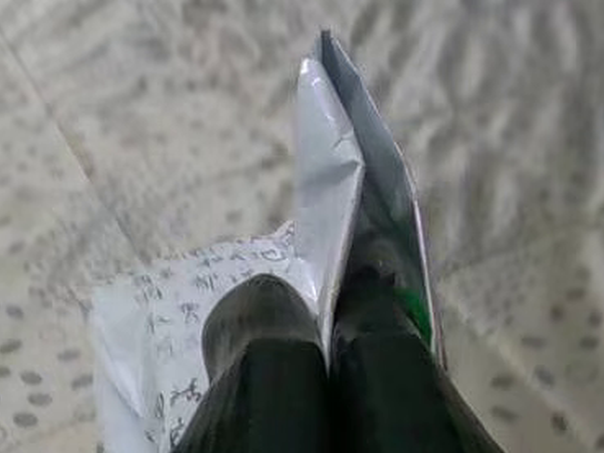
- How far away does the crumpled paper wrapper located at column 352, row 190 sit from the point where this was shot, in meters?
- I'd estimate 0.10 m.
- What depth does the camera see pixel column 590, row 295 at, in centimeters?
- Estimated at 28 cm.
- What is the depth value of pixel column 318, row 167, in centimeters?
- Maybe 11 cm.
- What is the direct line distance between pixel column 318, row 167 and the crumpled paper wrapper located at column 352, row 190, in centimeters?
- Straight line: 1 cm.
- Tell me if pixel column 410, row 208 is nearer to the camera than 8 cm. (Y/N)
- N
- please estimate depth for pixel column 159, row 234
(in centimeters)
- About 30 cm from the camera.
